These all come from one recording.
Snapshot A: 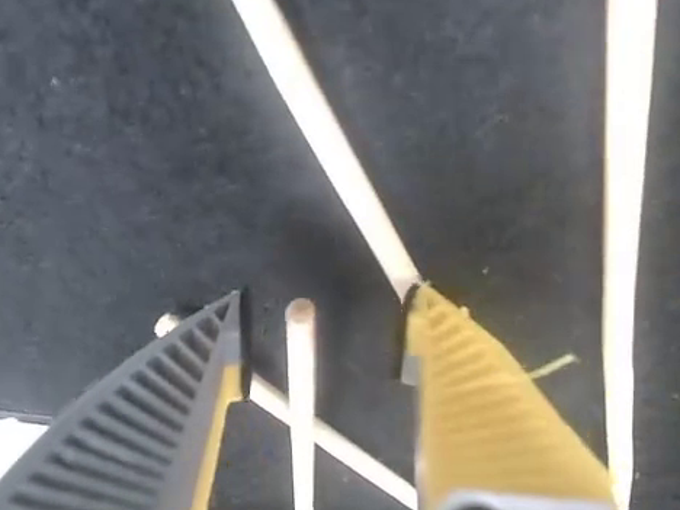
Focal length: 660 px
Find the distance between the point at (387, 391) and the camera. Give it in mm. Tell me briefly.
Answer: The camera is 165 mm from the point at (387, 391).
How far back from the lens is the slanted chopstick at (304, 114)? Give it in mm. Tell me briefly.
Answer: It's about 109 mm away.
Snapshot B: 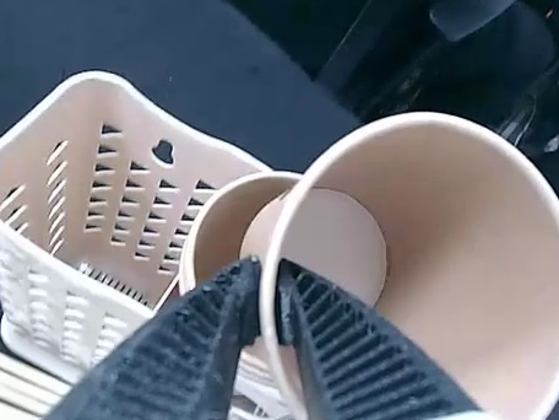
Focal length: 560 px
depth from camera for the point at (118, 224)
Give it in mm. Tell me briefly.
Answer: Depth: 321 mm.
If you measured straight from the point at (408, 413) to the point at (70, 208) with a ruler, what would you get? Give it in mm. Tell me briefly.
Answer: It comes to 244 mm.
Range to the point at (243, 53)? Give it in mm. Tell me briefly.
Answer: Maybe 434 mm.
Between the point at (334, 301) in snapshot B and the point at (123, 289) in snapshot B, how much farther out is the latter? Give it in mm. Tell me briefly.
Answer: The point at (123, 289) in snapshot B is farther by 237 mm.
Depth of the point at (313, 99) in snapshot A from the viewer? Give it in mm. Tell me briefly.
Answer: I'd say 107 mm.
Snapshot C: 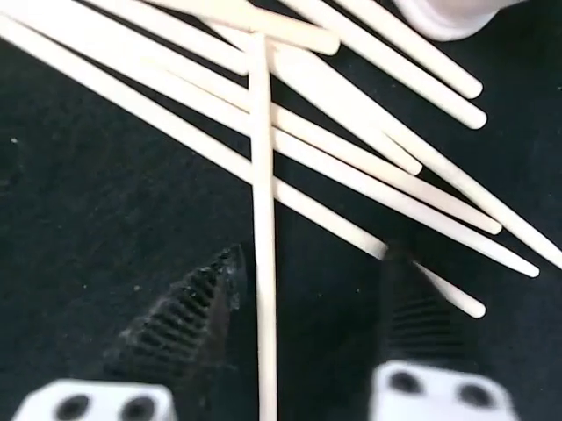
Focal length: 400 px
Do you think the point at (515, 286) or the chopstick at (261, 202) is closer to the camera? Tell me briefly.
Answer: The closer one is the chopstick at (261, 202).
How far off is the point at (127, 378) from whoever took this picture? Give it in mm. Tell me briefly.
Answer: 78 mm.
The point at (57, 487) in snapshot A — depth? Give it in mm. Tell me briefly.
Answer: 81 mm, roughly.
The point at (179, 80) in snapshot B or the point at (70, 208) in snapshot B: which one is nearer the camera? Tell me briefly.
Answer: The nearer one is the point at (70, 208) in snapshot B.
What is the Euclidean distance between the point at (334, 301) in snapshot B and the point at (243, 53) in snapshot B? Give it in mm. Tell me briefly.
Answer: I get 354 mm.
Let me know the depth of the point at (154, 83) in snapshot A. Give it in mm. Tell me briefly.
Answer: It's 108 mm away.
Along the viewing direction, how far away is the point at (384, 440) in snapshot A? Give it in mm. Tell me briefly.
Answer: Around 181 mm.
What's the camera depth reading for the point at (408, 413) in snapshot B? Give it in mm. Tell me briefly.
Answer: Roughly 87 mm.
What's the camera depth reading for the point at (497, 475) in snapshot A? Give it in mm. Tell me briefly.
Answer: Its depth is about 84 mm.
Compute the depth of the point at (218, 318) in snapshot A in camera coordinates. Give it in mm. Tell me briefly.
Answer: Its depth is about 116 mm.
